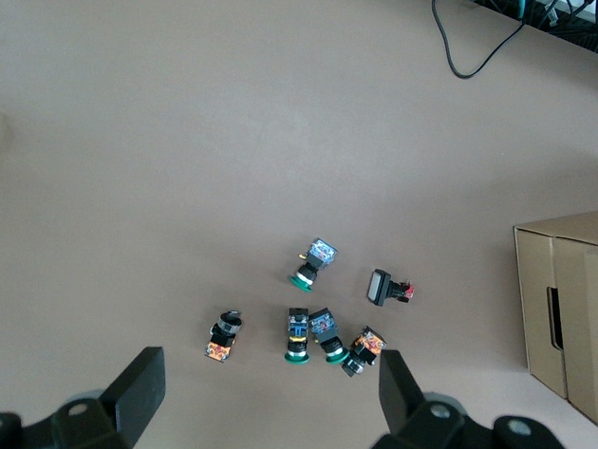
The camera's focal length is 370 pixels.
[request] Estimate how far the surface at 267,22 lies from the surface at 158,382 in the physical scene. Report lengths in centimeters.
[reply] Approx. 53.2 cm
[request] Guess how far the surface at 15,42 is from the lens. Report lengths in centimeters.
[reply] Approx. 53.5 cm
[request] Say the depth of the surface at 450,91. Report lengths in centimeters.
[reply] Approx. 54.7 cm
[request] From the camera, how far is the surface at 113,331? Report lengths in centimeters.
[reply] Approx. 57.7 cm
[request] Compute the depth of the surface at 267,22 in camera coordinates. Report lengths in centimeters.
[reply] Approx. 53.6 cm
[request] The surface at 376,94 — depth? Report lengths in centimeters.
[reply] Approx. 54.7 cm
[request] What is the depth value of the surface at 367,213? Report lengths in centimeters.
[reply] Approx. 56.3 cm
